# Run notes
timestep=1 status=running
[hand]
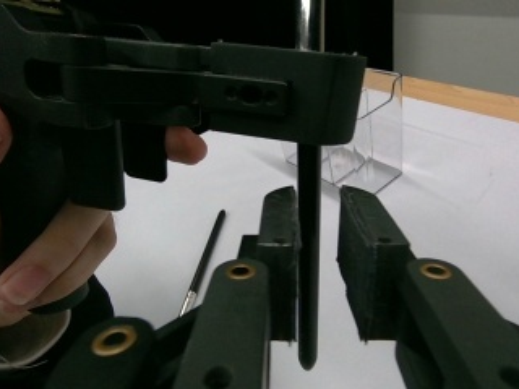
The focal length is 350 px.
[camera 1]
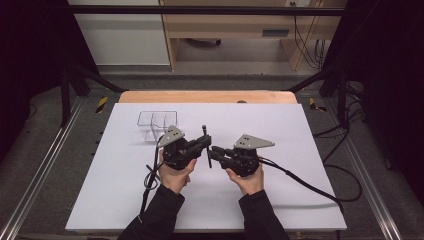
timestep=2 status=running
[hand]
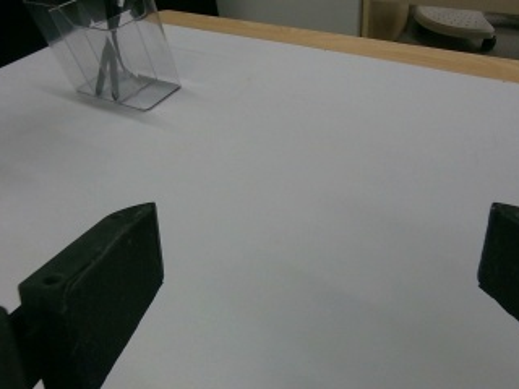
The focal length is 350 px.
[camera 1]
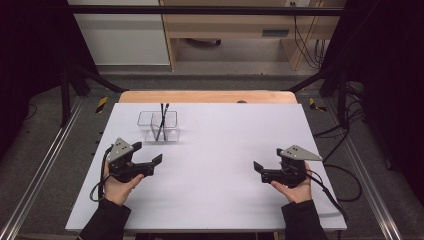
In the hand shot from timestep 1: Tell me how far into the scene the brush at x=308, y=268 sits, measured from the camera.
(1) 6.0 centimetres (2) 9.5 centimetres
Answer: (2)
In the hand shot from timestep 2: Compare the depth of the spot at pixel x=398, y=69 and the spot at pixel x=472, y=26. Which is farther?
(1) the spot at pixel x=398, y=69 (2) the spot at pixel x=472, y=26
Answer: (2)
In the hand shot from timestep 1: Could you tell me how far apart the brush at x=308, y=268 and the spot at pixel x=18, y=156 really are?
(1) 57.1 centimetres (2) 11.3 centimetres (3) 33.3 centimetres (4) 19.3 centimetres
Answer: (2)
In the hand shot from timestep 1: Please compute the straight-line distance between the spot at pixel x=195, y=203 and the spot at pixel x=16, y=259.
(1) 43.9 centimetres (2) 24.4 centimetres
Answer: (2)
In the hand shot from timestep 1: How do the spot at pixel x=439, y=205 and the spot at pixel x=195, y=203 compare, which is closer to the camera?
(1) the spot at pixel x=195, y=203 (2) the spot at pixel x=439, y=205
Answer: (2)
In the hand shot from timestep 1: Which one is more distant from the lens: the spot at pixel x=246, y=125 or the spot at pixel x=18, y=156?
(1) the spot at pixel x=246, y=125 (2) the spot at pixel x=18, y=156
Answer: (2)
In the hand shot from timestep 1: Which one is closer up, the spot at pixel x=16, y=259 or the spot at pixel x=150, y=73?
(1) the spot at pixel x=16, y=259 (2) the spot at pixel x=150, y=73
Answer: (2)
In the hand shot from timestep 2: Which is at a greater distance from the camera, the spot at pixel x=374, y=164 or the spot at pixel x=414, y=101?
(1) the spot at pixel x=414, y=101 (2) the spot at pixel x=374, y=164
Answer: (1)
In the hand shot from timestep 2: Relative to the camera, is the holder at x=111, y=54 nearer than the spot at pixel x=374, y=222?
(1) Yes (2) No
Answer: (2)
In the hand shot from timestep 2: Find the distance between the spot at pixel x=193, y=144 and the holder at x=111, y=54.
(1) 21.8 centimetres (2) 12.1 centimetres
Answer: (2)
